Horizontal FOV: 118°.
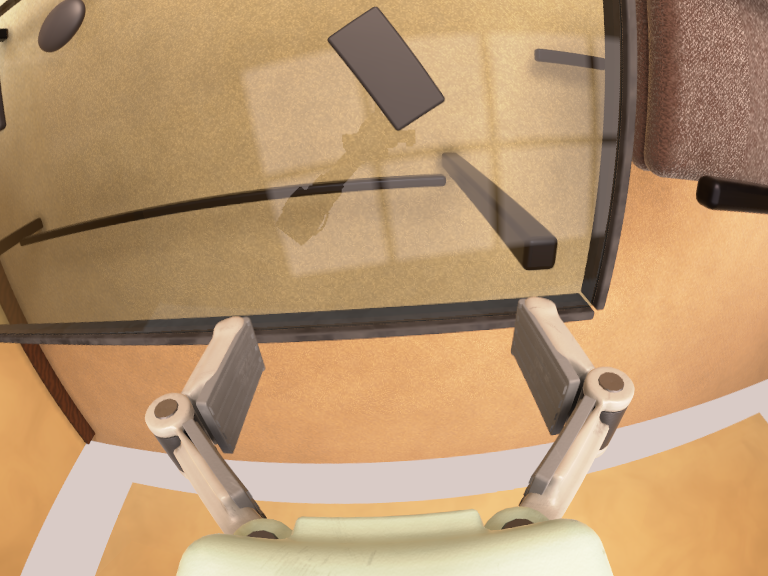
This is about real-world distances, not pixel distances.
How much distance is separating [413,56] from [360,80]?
0.06 metres

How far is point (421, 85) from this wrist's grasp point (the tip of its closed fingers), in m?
0.29

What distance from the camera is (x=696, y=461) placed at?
1.84m

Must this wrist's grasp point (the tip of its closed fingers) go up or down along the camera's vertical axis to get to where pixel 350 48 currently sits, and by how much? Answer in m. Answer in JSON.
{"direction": "up", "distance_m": 0.246}

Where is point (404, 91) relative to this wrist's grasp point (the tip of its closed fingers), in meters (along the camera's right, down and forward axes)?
(0.019, -0.208, 0.193)

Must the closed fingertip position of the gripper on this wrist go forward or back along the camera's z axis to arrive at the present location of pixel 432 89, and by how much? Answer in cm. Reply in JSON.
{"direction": "forward", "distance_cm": 19.2}

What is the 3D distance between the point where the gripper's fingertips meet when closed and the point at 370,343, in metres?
1.29

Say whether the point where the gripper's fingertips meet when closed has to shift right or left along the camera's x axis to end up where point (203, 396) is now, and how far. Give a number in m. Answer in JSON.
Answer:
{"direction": "left", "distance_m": 0.051}

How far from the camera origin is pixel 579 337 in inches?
56.22

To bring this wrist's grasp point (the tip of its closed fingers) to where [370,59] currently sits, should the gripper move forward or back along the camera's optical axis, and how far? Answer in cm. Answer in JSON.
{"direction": "forward", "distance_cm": 17.6}

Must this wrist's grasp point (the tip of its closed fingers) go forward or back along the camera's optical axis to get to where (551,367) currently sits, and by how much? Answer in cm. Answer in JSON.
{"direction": "back", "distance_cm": 3.5}

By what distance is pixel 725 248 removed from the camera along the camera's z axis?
1221 mm

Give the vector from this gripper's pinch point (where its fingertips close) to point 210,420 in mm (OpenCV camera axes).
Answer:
(-50, 21, -40)

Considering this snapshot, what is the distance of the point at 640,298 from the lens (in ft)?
4.40

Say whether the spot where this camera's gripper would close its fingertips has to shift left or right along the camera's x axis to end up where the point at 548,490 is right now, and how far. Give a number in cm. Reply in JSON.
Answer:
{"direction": "right", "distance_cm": 3.5}

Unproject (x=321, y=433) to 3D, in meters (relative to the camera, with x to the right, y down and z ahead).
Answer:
(-0.299, 0.696, 1.681)

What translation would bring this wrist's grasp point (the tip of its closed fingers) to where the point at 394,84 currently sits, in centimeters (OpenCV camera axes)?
(1.0, -21.4, 18.9)

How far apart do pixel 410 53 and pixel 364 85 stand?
5.5cm

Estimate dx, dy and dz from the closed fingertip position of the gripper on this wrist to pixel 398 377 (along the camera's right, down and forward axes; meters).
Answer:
(0.059, 0.349, 1.367)

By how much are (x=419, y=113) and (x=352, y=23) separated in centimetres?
11.3
